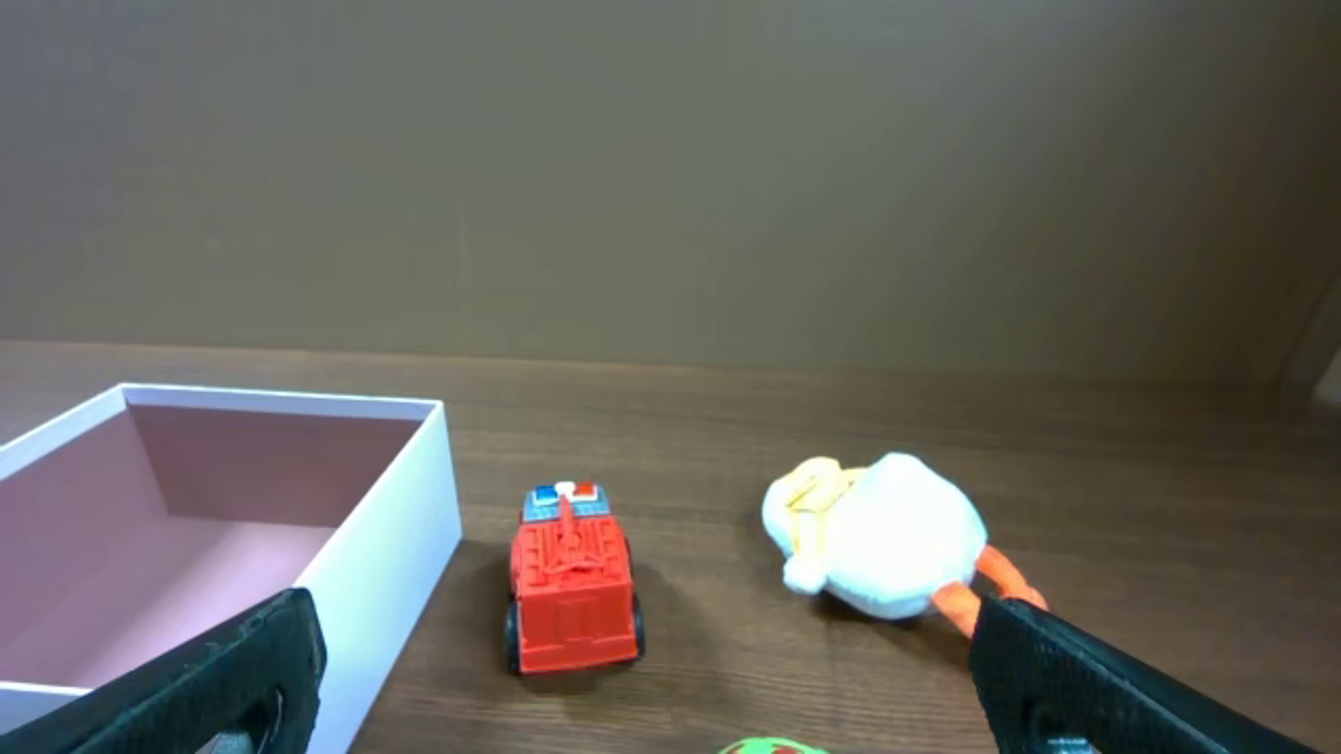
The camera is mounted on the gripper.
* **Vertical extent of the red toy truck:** 68 mm
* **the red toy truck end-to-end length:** 85 mm
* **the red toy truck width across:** 48 mm
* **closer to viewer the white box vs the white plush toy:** The white plush toy
